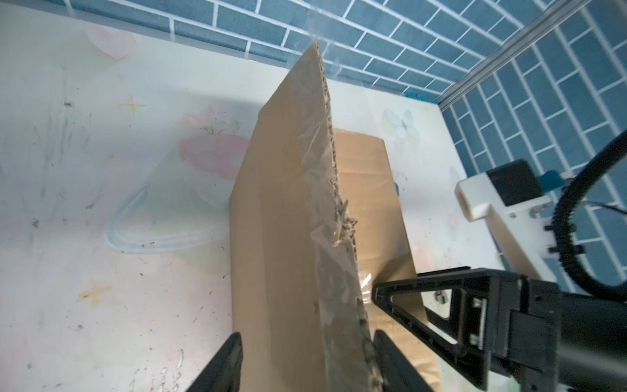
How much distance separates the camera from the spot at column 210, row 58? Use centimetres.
Approximately 36.7 centimetres
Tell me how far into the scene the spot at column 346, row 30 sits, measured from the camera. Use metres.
Approximately 0.437 metres
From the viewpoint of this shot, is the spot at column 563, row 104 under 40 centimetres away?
No
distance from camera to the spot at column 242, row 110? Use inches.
Approximately 14.4 inches
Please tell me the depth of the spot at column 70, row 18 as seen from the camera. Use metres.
Approximately 0.292 metres
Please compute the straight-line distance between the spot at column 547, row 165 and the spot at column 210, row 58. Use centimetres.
Approximately 79.9 centimetres
